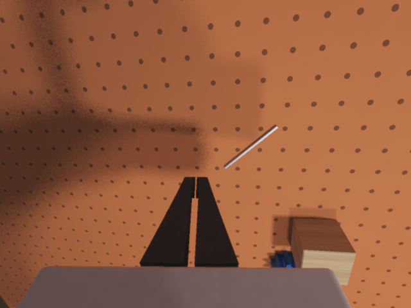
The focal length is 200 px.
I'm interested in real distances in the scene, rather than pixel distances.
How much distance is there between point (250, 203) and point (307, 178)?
0.07 m

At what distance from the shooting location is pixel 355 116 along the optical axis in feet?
0.60

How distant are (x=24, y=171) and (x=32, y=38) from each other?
0.18 metres

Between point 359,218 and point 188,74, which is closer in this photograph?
point 188,74

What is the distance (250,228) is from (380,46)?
0.716 feet

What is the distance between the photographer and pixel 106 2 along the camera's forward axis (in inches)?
7.02

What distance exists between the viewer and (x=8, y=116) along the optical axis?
246mm

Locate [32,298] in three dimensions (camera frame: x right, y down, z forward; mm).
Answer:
(-66, 55, 77)

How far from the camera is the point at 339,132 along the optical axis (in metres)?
0.19

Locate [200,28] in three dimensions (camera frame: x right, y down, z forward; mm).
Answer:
(-4, -108, 175)

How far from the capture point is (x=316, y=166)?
209mm

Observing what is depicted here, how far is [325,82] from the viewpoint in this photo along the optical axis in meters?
0.18

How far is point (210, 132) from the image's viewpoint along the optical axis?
21.2 centimetres

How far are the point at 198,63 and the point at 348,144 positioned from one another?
0.527 feet

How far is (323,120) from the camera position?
19.0 cm

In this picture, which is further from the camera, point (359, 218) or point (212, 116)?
point (359, 218)

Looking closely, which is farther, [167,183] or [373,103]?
[167,183]

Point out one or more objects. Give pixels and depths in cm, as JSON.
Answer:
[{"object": "block", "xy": [322, 247], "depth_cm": 19.9}]
